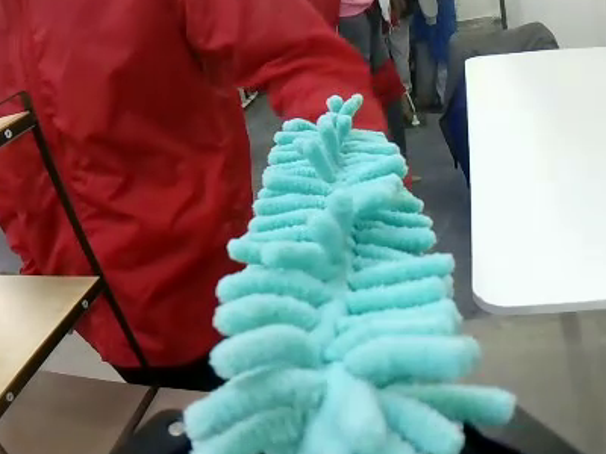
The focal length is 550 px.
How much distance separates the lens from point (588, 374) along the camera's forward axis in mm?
1386

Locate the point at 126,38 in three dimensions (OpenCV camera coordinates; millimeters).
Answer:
(-207, -218, 587)

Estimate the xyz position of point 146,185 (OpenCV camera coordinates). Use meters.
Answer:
(-0.203, -0.053, 0.685)

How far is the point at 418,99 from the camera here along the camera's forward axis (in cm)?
350.4

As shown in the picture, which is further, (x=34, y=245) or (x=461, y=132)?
(x=461, y=132)

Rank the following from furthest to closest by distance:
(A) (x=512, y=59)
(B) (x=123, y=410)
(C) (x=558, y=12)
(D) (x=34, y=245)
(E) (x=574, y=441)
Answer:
(C) (x=558, y=12), (A) (x=512, y=59), (E) (x=574, y=441), (D) (x=34, y=245), (B) (x=123, y=410)

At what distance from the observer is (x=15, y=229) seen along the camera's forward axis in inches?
30.65

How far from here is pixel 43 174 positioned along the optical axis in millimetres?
693

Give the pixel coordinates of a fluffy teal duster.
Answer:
(338,321)

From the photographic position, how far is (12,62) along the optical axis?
627 millimetres

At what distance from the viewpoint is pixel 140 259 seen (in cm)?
71.2

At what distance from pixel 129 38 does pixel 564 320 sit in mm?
1550

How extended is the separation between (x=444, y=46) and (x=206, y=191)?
9.497 feet

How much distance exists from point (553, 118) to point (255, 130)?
3.303m

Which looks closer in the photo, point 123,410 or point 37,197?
point 123,410

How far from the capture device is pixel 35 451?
21.38 inches

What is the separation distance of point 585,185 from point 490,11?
5.168m

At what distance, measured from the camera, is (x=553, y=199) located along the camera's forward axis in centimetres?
76.9
